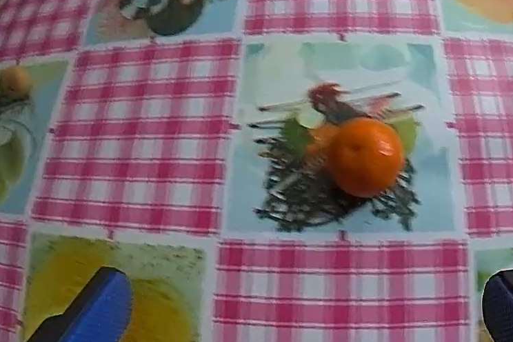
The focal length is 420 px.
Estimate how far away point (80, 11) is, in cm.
28.2
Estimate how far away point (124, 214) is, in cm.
21.4
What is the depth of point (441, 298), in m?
0.18
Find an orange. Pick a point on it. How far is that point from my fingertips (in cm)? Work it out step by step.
Where the fingertips would meet: pixel (303, 256), depth ≈ 13.1 cm
Orange: pixel (363, 150), depth ≈ 18.6 cm
Forward = object depth − fingertip depth = 18.6 − 13.1 = 5.5 cm
Right of the fingertips ≈ 2.7 cm
Down from the fingertips ≈ -3.3 cm
Straight-line distance = √(forward² + right² + down²) = √(5.5² + 2.7² + (-3.3)²) = 7.0 cm
